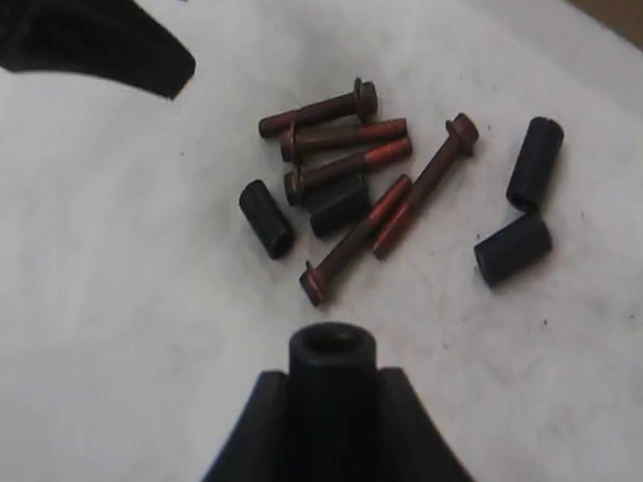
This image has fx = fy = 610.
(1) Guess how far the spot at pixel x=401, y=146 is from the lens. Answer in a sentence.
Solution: Its depth is about 30.8 cm.
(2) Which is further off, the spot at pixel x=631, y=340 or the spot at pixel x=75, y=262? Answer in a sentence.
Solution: The spot at pixel x=75, y=262 is farther.
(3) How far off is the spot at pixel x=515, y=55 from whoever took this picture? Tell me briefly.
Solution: 30.9 cm.
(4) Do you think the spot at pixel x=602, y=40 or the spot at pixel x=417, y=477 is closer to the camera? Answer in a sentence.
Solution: The spot at pixel x=417, y=477 is closest.
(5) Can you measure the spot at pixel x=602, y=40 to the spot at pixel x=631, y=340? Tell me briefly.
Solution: Estimated: 14.6 cm.
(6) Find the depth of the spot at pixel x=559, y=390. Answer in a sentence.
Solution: Its depth is about 25.9 cm.
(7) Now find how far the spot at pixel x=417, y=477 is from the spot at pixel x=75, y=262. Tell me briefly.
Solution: Just about 29.9 cm.
